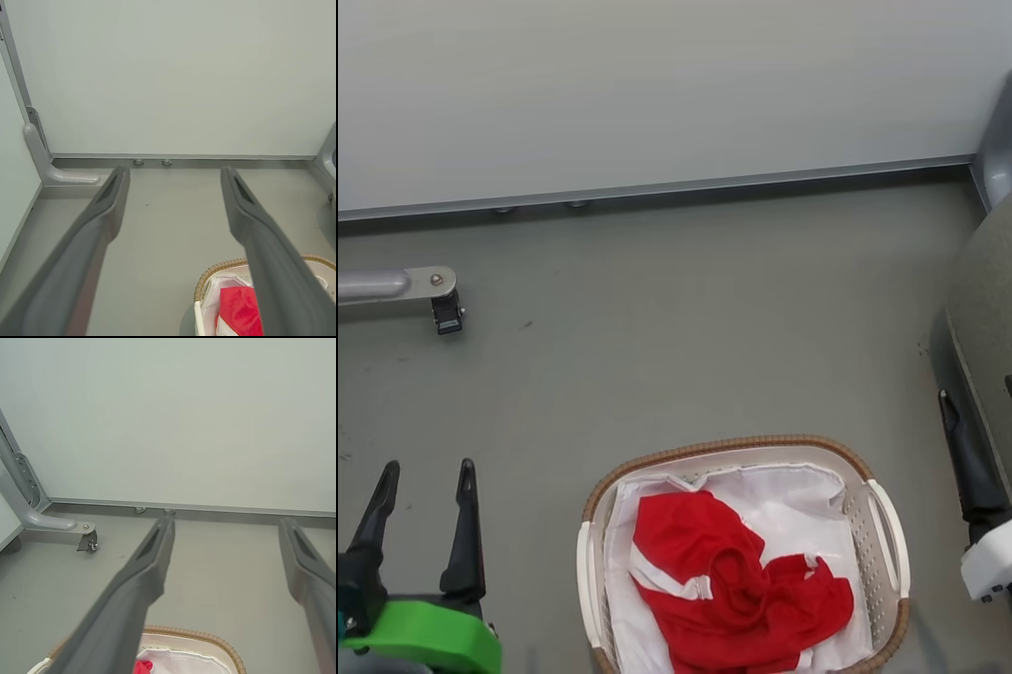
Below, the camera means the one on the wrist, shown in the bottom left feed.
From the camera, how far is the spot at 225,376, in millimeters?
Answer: Close to 501mm.
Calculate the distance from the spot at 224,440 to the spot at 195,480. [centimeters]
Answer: approx 13.4cm
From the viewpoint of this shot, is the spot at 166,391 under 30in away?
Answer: Yep
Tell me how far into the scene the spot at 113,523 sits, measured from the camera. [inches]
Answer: It's roughly 32.7in from the lens.
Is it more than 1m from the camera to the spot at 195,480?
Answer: Nope
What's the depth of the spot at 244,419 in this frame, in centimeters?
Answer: Approximately 54.1cm.
